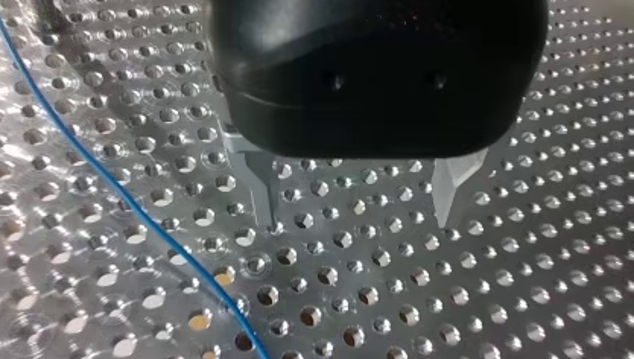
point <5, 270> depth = 0.174 m
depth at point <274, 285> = 0.196 m
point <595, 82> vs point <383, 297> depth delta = 0.121 m
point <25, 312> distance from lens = 0.169 m
